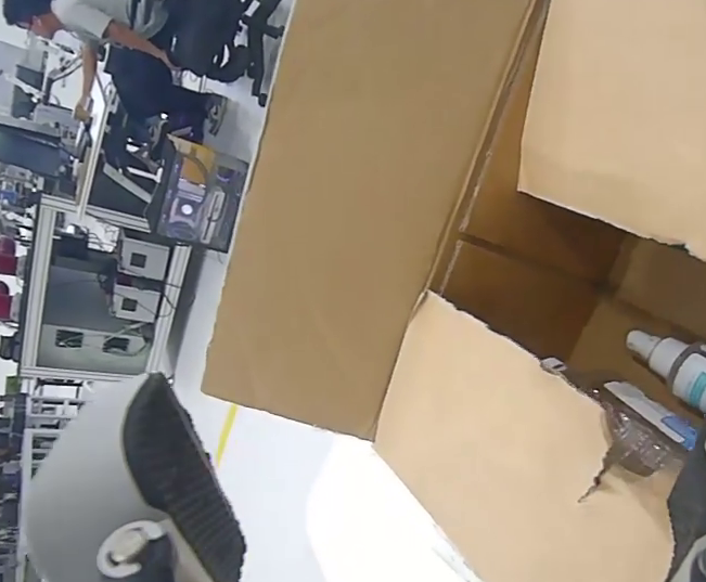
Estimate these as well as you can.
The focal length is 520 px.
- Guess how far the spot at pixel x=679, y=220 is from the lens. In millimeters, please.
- 221 millimeters
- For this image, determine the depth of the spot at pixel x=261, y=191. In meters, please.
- 0.338 meters
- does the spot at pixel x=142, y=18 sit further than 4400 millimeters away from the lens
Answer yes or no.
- No
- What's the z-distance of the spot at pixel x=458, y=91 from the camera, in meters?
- 0.308 meters
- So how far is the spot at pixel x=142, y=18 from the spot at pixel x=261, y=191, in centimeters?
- 273.0 centimeters
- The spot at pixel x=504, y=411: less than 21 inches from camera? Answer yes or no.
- Yes
